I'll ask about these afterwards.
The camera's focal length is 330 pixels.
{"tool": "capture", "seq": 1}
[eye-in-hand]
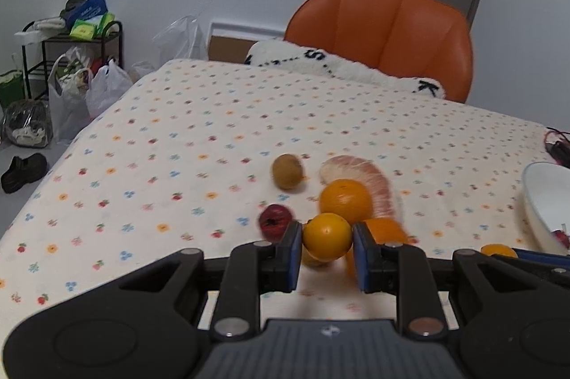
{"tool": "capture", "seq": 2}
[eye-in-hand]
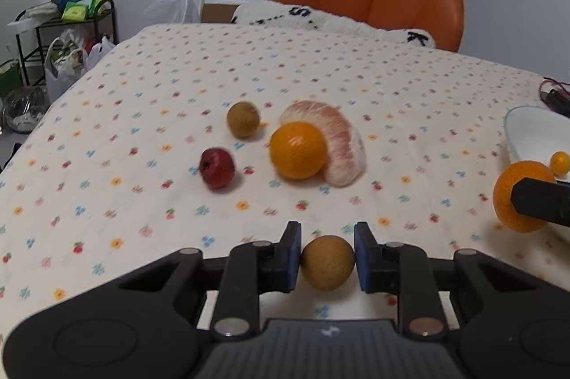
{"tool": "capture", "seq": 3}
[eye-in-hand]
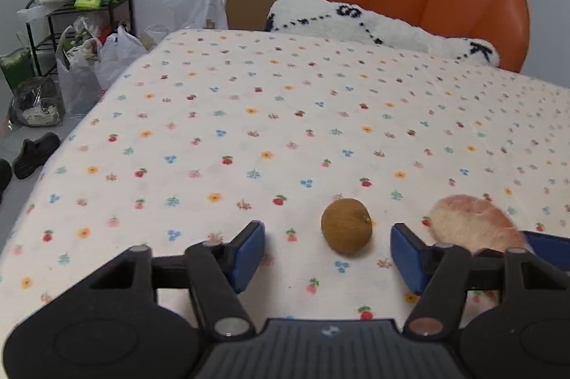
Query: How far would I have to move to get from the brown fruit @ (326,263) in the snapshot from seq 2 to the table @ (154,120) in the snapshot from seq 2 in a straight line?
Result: 19.6 centimeters.
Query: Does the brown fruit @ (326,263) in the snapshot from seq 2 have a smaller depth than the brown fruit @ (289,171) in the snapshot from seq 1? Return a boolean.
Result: True
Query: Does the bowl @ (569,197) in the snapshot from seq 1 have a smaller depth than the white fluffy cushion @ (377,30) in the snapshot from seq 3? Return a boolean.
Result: True
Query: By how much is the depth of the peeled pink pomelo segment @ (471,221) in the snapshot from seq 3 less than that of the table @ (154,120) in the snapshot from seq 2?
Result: 7.5 centimeters.
